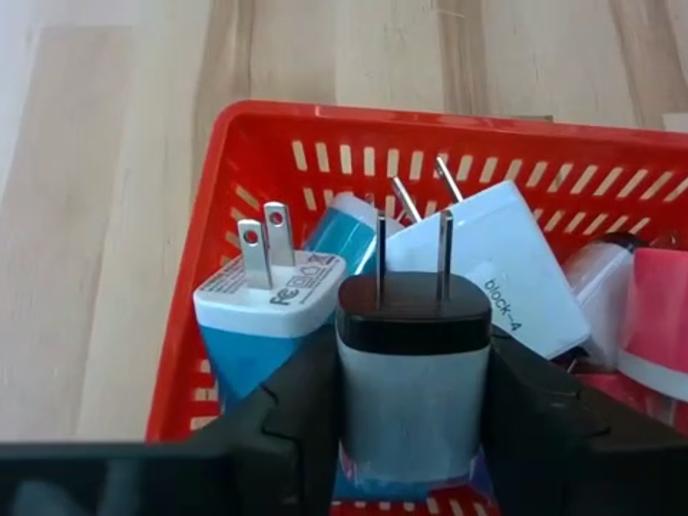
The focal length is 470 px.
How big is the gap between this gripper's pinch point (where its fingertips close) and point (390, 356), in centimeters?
3.0

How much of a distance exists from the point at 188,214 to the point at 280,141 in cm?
7.1

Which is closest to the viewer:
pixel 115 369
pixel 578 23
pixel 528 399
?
pixel 528 399

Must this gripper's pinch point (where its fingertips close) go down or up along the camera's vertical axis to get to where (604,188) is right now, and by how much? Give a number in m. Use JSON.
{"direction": "up", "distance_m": 0.038}

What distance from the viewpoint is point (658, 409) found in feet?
0.332

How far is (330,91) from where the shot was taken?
0.587ft

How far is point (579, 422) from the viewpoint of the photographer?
2.40 inches

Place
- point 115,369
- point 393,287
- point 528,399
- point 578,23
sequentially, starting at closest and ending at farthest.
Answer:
point 528,399 → point 393,287 → point 115,369 → point 578,23

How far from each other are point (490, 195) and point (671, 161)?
47 millimetres

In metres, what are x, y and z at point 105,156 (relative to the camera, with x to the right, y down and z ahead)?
(-0.090, -0.038, 0.179)

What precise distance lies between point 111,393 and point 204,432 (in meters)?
0.113

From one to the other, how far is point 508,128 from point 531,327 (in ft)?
0.148

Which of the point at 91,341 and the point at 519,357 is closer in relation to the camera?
the point at 519,357

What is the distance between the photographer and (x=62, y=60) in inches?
7.54

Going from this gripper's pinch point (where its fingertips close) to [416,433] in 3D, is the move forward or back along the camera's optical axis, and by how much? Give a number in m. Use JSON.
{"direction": "back", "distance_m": 0.027}

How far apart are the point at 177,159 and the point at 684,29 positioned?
203 mm

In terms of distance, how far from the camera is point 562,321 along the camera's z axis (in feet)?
0.316

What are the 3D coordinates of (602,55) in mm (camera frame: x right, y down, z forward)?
(101, -79, 175)

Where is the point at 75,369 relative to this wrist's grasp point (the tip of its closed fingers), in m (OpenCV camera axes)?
(-0.105, 0.017, 0.050)

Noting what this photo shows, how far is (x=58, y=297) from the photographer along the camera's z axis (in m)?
0.165

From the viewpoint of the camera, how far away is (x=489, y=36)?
18.1 cm

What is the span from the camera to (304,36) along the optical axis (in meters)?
0.187

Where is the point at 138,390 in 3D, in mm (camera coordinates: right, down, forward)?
(-68, 44, 155)

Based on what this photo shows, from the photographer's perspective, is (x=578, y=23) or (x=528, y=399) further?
(x=578, y=23)

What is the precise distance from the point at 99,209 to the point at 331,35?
11.1 cm

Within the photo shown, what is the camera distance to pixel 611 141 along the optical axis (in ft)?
0.344
